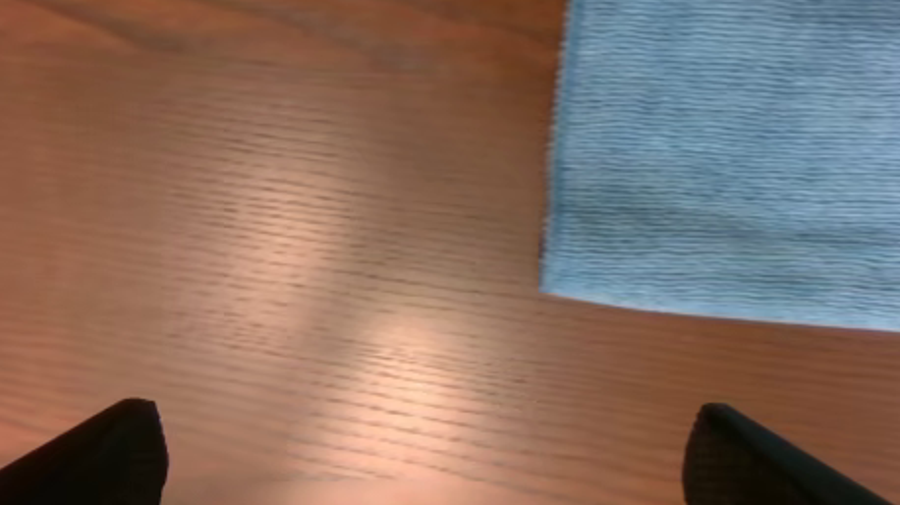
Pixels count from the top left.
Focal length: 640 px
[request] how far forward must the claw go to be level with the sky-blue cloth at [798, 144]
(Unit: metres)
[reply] Around 0.133 metres.
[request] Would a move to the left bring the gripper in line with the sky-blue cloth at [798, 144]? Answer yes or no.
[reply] No.
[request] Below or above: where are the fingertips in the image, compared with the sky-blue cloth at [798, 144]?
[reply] Below.
